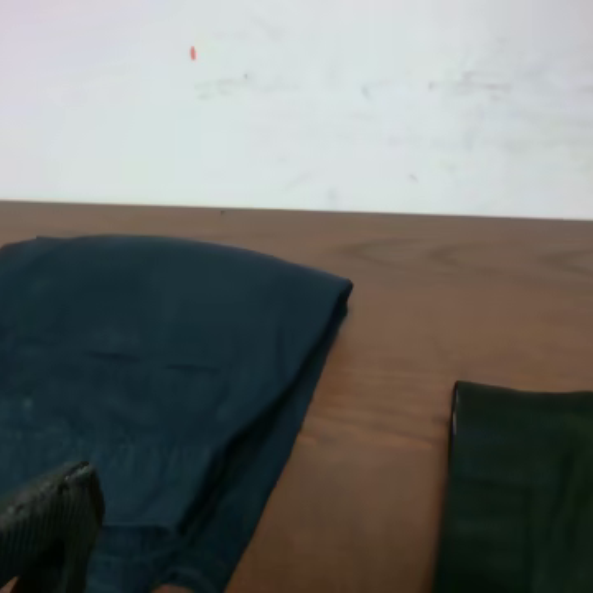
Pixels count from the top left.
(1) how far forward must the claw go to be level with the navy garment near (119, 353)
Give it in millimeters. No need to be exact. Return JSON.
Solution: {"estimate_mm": 198}
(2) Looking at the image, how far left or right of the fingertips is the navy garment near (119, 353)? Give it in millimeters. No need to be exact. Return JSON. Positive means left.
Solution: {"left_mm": 141}
